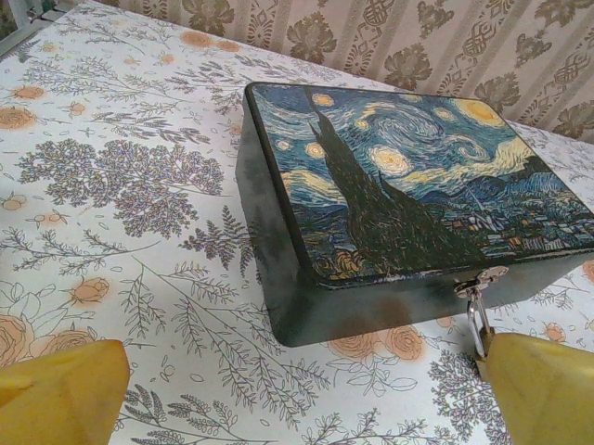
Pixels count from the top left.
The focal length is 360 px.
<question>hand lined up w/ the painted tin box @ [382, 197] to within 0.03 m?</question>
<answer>no</answer>
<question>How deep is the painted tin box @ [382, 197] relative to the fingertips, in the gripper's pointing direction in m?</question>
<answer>Counting only the direction the gripper points, the painted tin box @ [382, 197] is ahead of the jaw tips by 0.141 m.</answer>
